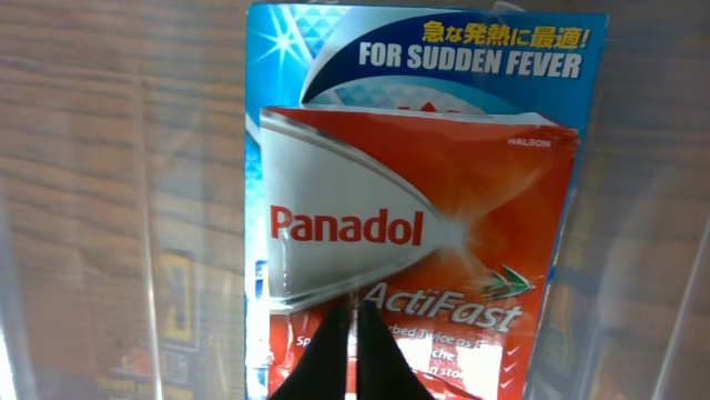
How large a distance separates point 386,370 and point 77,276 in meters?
0.178

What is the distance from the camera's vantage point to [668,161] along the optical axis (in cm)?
13.3

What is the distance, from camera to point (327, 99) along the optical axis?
10.6 cm

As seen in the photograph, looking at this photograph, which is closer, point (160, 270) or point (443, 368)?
point (443, 368)

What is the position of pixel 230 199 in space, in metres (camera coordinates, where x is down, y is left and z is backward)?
(0.000, 0.052, -0.154)

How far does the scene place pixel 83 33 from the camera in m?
0.145

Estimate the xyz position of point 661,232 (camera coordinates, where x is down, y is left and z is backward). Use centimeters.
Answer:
(1.3, -12.1, -13.9)

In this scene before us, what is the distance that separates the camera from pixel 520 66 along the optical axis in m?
0.100

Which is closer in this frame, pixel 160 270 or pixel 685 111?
pixel 685 111

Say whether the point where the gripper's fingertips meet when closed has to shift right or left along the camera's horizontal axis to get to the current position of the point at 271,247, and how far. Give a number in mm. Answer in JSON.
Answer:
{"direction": "left", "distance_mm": 21}

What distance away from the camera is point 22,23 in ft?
0.480

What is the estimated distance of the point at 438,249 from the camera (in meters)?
0.094

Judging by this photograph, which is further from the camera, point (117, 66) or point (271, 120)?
point (117, 66)

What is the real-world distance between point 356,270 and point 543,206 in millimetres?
51

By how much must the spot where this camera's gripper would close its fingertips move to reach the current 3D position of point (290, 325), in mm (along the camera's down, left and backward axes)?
(0, 17, -3)

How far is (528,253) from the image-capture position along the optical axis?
0.095 metres

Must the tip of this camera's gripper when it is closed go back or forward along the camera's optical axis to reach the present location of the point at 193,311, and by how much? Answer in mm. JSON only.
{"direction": "forward", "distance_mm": 75}

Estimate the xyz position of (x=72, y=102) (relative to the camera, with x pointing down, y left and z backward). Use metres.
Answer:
(-0.041, 0.119, -0.152)

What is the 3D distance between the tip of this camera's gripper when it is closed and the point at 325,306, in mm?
9

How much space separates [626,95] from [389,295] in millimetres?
114

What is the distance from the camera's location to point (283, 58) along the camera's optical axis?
104mm

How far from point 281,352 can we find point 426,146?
68 millimetres

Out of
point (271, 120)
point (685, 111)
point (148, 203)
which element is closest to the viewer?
point (271, 120)

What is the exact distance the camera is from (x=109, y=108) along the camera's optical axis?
0.495ft

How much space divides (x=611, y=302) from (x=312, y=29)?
157 mm

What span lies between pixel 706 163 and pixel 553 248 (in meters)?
0.089

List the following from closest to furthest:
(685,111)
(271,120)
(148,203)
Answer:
(271,120) → (685,111) → (148,203)
